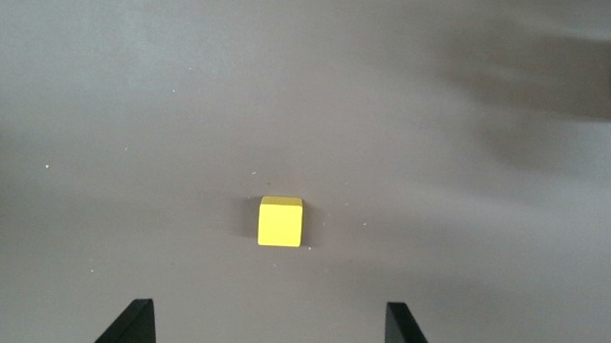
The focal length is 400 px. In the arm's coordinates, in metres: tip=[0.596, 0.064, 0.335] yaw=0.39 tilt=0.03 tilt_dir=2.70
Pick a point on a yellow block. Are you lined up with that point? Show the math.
Yellow block: pixel (280, 213)
Where the gripper would land: (293, 189)
Offset right in the image: about -0.015 m
Offset up in the image: about -0.020 m
Image right, in the arm's axes = (cos(yaw), sin(yaw)) = (cos(0.39), sin(0.39)) = (0.925, 0.380)
Image up, in the arm's axes = (-sin(yaw), cos(yaw)) = (-0.380, 0.925)
Move = offset right * image right + offset up * image up = -0.015 * (0.925, 0.380) + (-0.020) * (-0.380, 0.925) = (-0.006, -0.024) m
Target = tip + move = (0.596, 0.064) + (-0.006, -0.024) = (0.590, 0.040) m
Distance to move = sqrt((-0.006)^2 + (-0.024)^2) = 0.025 m
Lined up (within 0.02 m)? 0.025 >= 0.02, so no
